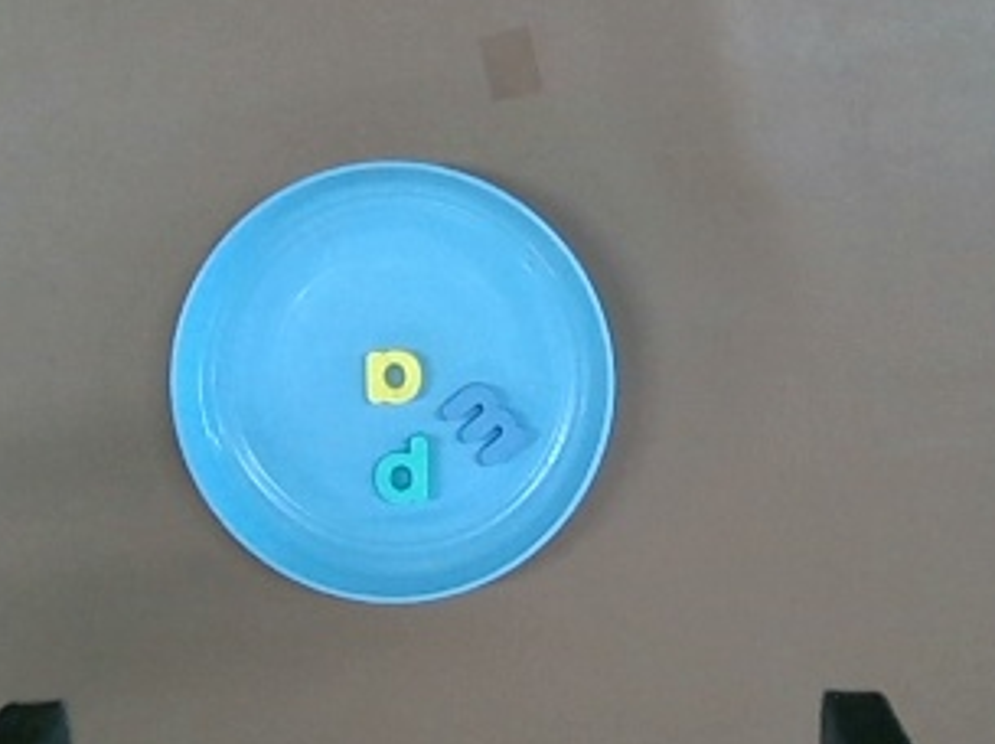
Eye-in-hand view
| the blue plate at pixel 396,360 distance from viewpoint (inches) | 22.9 |
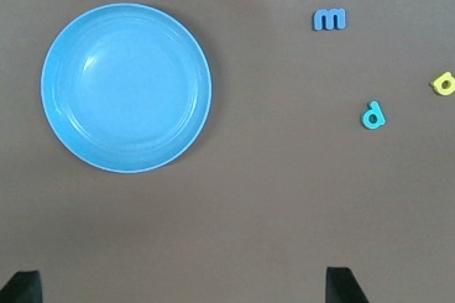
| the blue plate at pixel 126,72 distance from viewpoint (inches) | 22.5 |
